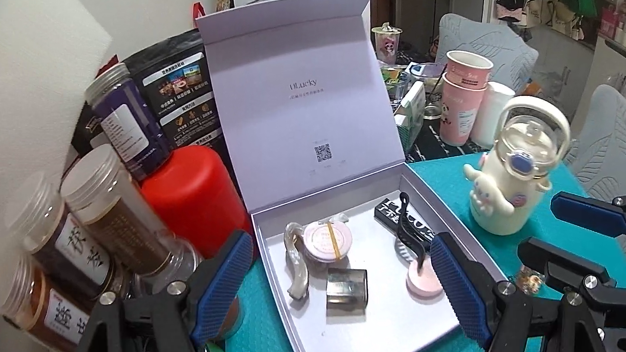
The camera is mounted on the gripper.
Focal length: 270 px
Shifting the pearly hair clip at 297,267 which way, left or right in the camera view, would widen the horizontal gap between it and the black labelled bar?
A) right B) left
B

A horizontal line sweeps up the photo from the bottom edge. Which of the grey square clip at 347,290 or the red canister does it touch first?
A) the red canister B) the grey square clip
B

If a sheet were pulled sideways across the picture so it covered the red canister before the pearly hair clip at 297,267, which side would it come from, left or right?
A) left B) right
A

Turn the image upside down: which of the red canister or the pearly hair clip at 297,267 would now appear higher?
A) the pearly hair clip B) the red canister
A

